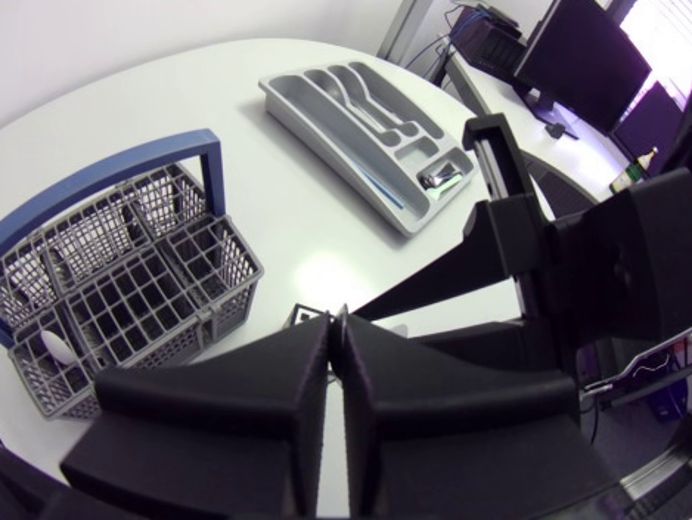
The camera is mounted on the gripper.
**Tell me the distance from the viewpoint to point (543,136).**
Depth: 98.8 centimeters.

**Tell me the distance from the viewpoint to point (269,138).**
Depth: 50.5 centimeters.

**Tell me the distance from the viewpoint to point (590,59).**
Depth: 82.0 centimeters.

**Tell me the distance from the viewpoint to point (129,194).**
Depth: 25.5 centimeters.

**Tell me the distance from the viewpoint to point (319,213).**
Depth: 46.4 centimeters.

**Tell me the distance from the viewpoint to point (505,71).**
Depth: 109.9 centimeters.

